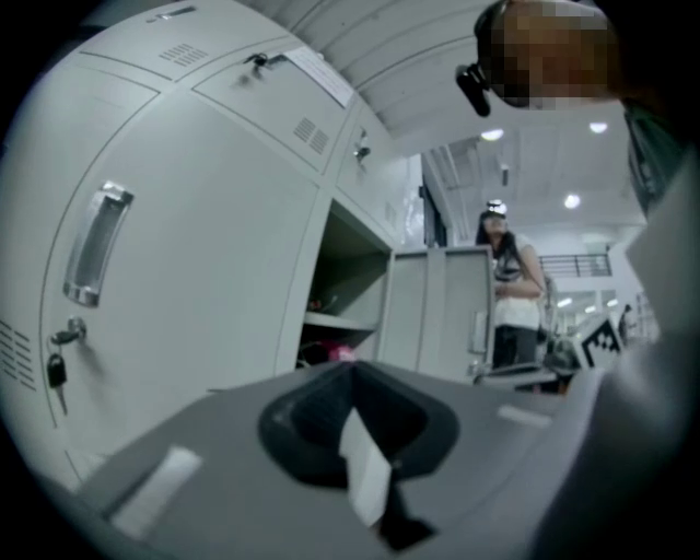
Query: What's the range from the camera to the point at (214, 299)?
[A] 14 centimeters
[B] 8 centimeters
Result: A
Query: What distance separates the point at (264, 235) from the point at (298, 178)?
[A] 8 centimeters
[B] 11 centimeters
Result: B
Query: How far is the point at (427, 172) from where the picture was taken?
[A] 494 centimeters
[B] 345 centimeters
Result: B
Query: Depth estimate for the point at (211, 326), please.
[A] 7 centimeters
[B] 14 centimeters
[C] 58 centimeters
[D] 28 centimeters
Result: B
Query: Is the point at (264, 235) less than 30 centimeters away from where the picture was taken?
[A] No
[B] Yes
Result: B
Query: Which of these two is further from the camera: the point at (372, 129), the point at (234, 323)?
[A] the point at (372, 129)
[B] the point at (234, 323)
Result: A
Query: How much distance lies between the point at (372, 129) and the point at (427, 172), point to point?
[A] 415 centimeters
[B] 138 centimeters
[C] 719 centimeters
[D] 239 centimeters
Result: A
